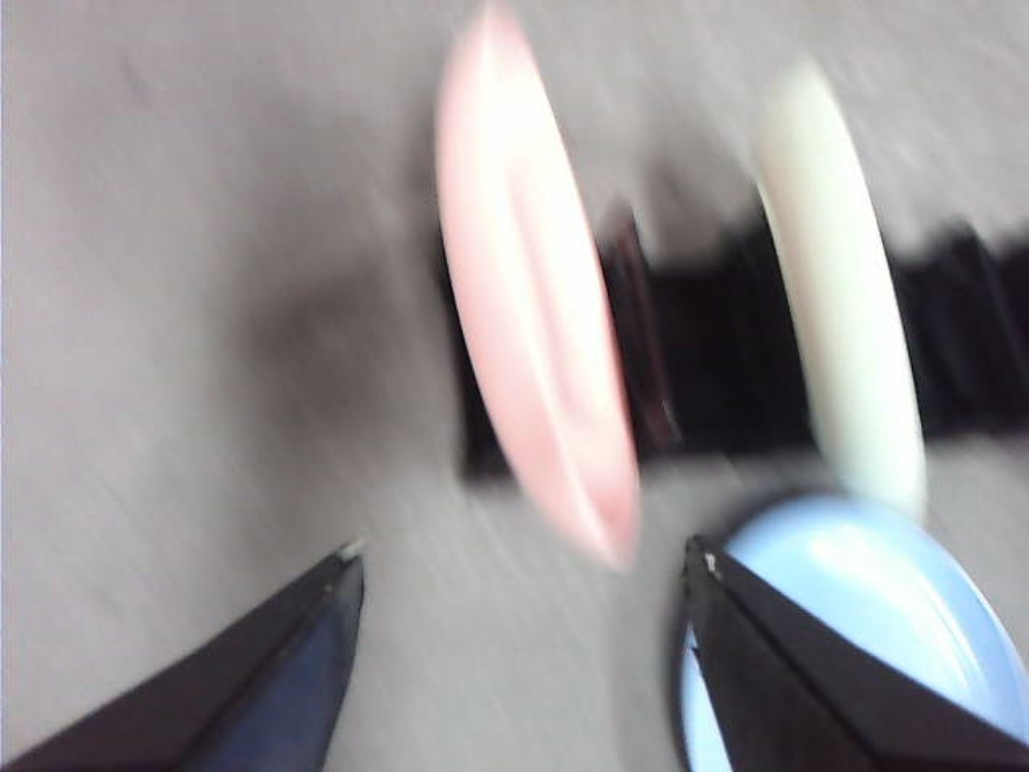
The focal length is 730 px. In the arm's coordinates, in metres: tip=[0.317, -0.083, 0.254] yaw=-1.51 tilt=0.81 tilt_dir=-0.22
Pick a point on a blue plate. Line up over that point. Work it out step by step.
Blue plate: pixel (852, 562)
Where the gripper would land: (391, 656)
Error right in the image: about 0.250 m
Error up in the image: about 0.051 m
Image right, in the arm's axes = (cos(yaw), sin(yaw)) = (cos(-1.51), sin(-1.51)) = (0.061, -0.998)
Image up, in the arm's axes = (-sin(yaw), cos(yaw)) = (0.998, 0.061)
Move = error right * image right + error up * image up = 0.250 * (0.061, -0.998) + 0.051 * (0.998, 0.061) = (0.066, -0.246) m
New position = tip + move = (0.317, -0.083) + (0.066, -0.246) = (0.383, -0.329) m
Length of the move = sqrt(0.066^2 + (-0.246)^2) = 0.255 m
Lined up before the move (within 0.02 m)? 0.255 >= 0.02, so no
